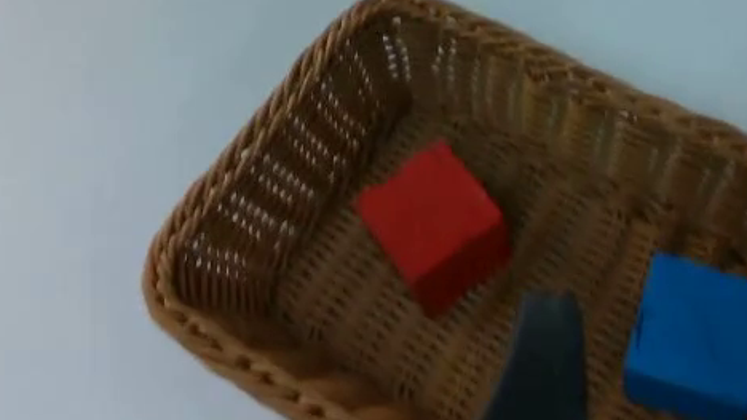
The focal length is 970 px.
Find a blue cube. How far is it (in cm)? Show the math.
Location: (698, 344)
Edge pixels: (679, 416), (718, 272)
Size in the image = sqrt((718 - 679)^2 + (416 - 272)^2) = 149 px
True size ≈ 6.3 cm
Distance = focal length * true size / size in the image = 970 * 6.3 / 149 = 41.0 cm
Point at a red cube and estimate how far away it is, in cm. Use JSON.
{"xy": [434, 221], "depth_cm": 41.6}
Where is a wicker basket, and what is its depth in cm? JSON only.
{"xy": [268, 280], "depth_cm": 46.0}
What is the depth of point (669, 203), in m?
0.454
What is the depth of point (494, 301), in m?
0.449
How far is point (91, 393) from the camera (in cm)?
45.5
